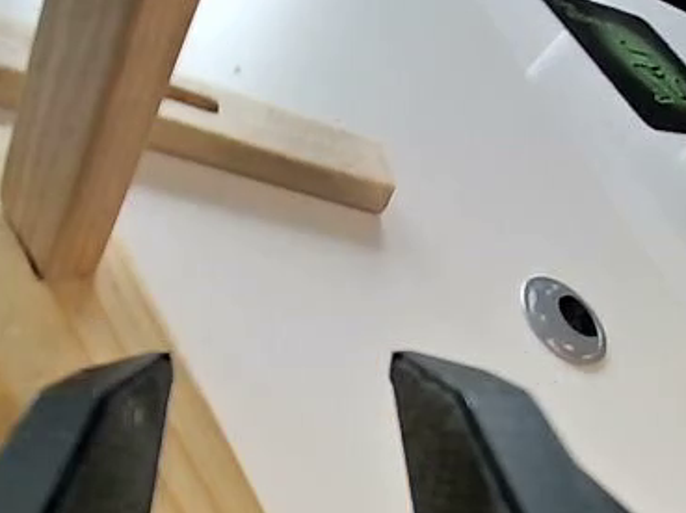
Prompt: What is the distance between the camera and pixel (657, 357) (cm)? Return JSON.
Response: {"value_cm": 36.2}

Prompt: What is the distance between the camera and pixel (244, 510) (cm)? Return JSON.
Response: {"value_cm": 14.5}

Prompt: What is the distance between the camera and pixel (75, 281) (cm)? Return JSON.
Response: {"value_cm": 16.3}

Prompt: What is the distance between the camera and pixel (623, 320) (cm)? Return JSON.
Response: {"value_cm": 36.8}

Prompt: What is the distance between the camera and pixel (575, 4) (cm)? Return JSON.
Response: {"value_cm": 74.1}

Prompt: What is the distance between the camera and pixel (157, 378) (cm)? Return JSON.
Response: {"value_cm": 9.0}

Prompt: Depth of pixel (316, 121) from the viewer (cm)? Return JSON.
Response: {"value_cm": 28.8}

